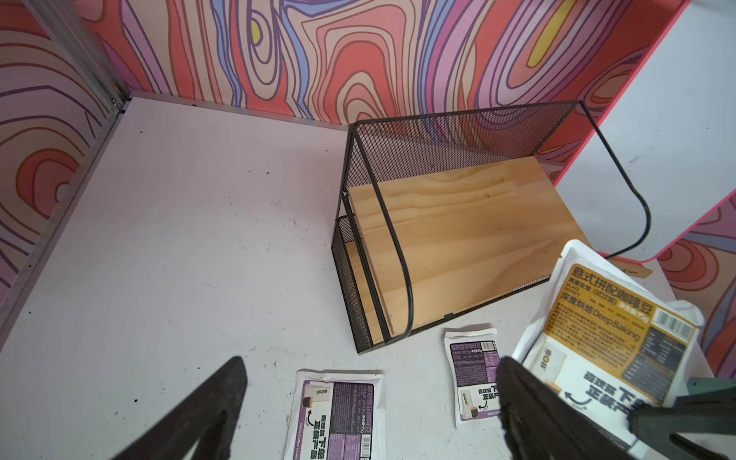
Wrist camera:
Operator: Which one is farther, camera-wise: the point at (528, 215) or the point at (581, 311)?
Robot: The point at (528, 215).
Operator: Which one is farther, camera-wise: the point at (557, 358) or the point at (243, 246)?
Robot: The point at (243, 246).
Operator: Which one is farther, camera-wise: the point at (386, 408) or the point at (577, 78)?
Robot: The point at (577, 78).
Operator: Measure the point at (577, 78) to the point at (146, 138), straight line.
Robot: Around 79.0 cm.
